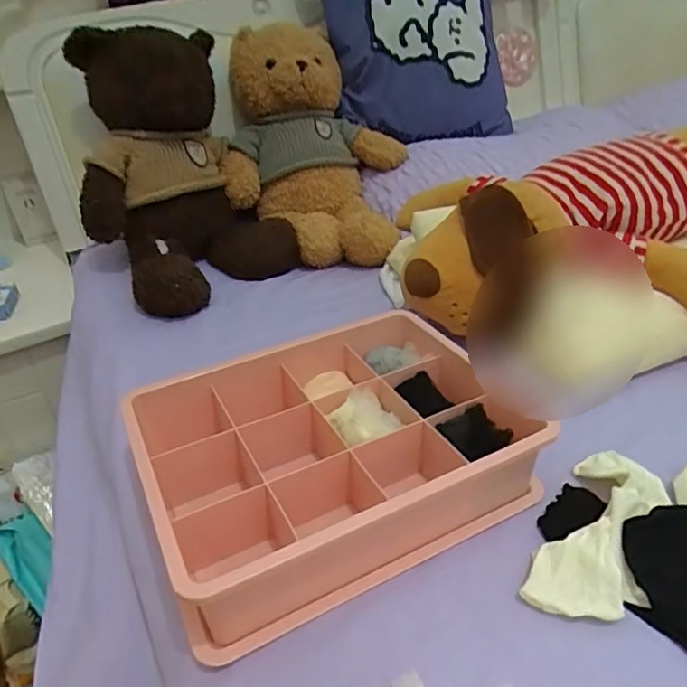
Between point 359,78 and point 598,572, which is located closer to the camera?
point 598,572

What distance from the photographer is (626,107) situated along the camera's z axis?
46.31 inches

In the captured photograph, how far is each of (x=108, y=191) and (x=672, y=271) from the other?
27.73 inches

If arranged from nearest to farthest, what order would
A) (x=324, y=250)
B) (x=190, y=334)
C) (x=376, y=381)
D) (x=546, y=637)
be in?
(x=546, y=637) < (x=376, y=381) < (x=190, y=334) < (x=324, y=250)

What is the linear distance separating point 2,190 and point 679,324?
41.68 inches

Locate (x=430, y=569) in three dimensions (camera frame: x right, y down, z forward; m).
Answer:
(0.063, 0.165, 0.397)

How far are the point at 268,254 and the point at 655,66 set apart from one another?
4.300ft

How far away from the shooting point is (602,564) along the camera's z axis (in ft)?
1.222

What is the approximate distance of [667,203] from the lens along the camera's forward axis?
0.619 m

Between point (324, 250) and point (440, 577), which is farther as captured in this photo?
point (324, 250)

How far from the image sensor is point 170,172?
76.0 cm

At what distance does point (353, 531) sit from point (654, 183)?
21.34 inches

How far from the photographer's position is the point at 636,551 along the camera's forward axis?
0.385 m

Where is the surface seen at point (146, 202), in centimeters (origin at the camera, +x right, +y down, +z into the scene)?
(-28.0, -20.1, 77.8)

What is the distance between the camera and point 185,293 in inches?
27.16

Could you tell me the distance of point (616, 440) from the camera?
0.498 m

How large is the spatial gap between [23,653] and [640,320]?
0.861 metres

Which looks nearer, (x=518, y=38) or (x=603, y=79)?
(x=518, y=38)

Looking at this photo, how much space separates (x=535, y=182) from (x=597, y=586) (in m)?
0.440

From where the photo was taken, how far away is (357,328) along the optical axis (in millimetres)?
557

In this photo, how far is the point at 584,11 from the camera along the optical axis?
1.321 metres

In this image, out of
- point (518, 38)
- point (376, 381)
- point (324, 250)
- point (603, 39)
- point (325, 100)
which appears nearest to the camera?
point (376, 381)

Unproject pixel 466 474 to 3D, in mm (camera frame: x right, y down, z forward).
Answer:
(86, 91, 381)
